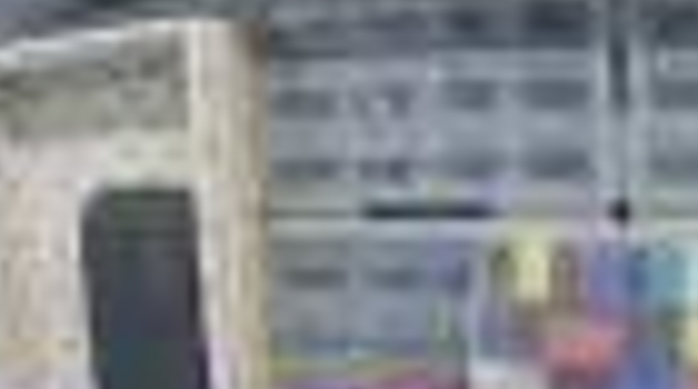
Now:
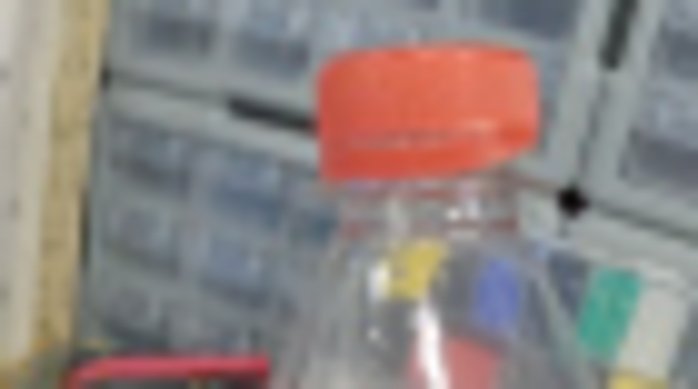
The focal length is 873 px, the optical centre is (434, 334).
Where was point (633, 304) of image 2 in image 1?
[683, 263]
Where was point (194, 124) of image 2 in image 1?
[340, 233]
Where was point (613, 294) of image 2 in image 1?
[668, 261]
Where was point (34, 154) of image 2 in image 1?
[235, 278]
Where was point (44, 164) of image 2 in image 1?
[242, 285]
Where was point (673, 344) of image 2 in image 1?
out of view
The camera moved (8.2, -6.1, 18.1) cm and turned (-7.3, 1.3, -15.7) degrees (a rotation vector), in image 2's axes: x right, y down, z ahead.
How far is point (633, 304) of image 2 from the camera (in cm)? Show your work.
Match in image 1: (683, 263)
Lens distortion: too large to triangulate
Depth ≈ 38.5 cm
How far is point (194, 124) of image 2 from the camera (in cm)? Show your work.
Match in image 1: (340, 233)
Lens distortion: too large to triangulate
Depth ≈ 46.3 cm
